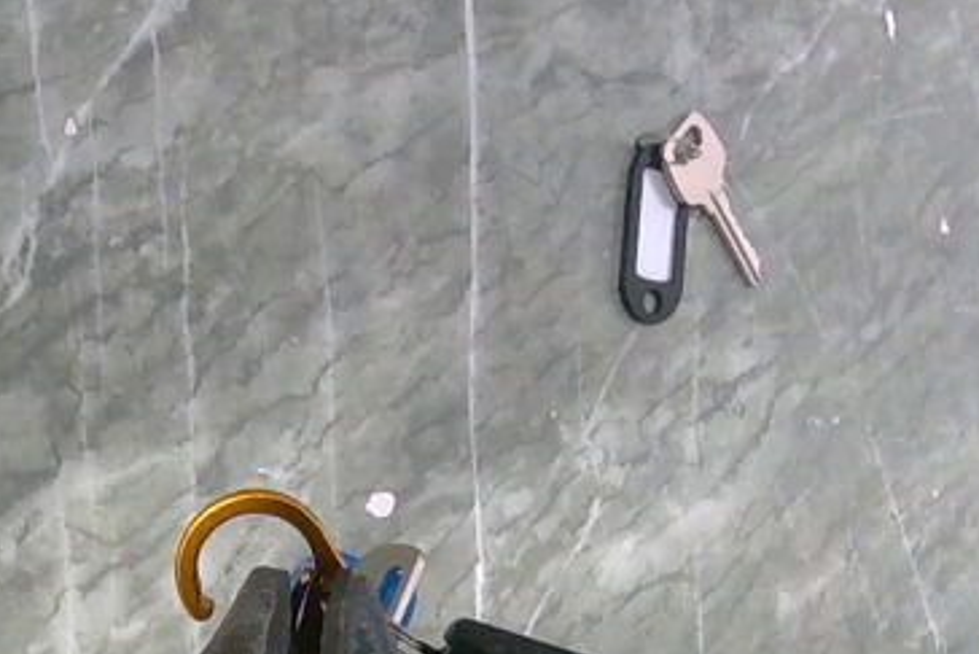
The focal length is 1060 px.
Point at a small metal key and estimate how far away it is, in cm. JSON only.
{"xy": [692, 152], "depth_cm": 28.9}
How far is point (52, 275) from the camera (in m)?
0.219
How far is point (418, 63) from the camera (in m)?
0.253
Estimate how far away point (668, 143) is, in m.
0.283
